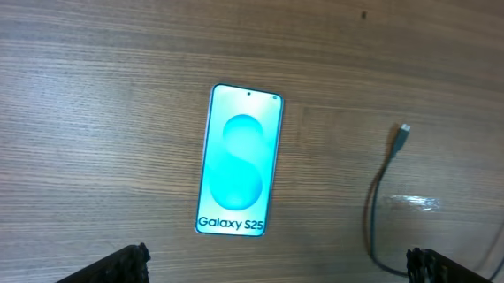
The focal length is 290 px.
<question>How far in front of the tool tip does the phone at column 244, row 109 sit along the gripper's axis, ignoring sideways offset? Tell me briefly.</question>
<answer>About 20.0 centimeters along the axis.</answer>
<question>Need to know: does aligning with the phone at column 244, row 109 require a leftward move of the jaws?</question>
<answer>Yes.</answer>
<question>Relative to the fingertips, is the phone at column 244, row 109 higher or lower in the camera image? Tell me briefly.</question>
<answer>The phone at column 244, row 109 is higher in the camera image.</answer>
